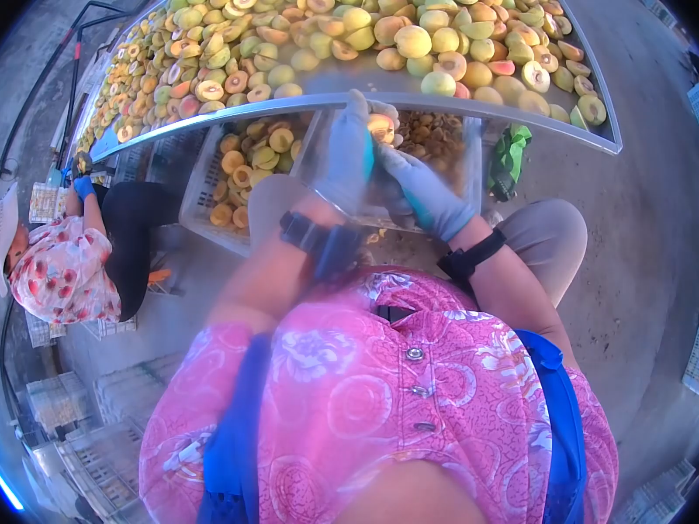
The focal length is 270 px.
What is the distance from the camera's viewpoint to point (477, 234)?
0.298 m

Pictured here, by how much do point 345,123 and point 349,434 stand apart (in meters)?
0.310

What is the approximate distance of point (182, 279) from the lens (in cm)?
105.9

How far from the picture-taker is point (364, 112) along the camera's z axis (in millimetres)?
284

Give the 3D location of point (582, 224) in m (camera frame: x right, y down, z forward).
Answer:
(0.345, -0.058, 0.283)

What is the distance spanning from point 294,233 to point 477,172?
0.410m

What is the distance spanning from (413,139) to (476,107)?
346 millimetres

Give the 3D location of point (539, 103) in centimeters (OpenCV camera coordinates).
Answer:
(32.8, -27.7, 31.7)

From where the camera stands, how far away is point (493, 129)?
0.428 metres

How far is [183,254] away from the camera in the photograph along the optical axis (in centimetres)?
103.2

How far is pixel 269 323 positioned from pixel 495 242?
286mm

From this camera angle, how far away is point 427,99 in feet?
1.150

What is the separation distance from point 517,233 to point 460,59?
1.034ft

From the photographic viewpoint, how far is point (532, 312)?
26.1 centimetres

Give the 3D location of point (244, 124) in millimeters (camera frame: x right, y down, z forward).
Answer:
(-333, -437, 726)

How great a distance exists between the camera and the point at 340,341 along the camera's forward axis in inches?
7.97

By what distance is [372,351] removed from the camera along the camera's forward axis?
0.204 m

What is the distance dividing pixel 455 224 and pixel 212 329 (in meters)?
0.292
